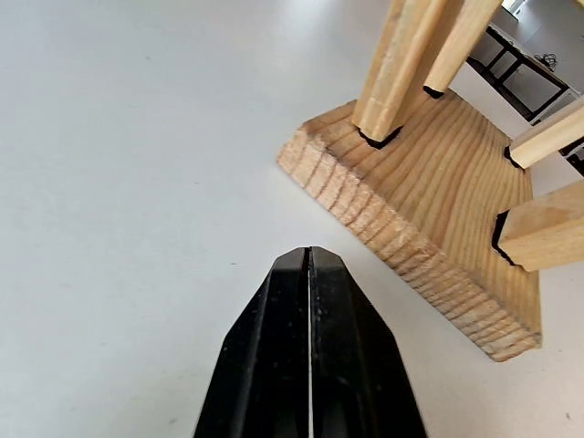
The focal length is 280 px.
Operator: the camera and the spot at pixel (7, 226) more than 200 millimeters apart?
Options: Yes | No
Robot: No
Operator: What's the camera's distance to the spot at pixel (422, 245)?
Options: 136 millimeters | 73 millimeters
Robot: 136 millimeters
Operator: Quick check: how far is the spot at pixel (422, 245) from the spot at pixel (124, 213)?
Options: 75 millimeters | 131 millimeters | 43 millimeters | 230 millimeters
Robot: 131 millimeters
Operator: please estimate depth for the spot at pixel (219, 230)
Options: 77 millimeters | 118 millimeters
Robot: 118 millimeters
